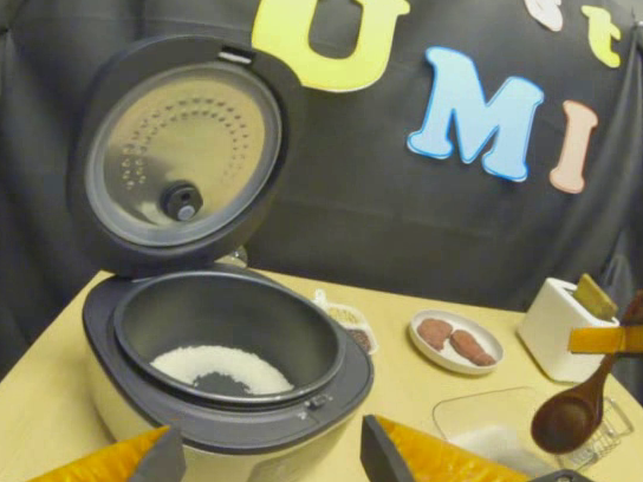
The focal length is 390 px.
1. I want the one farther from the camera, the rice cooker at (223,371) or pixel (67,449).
the rice cooker at (223,371)
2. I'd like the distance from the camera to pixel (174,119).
0.309 m
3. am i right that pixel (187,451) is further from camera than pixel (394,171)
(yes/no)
no
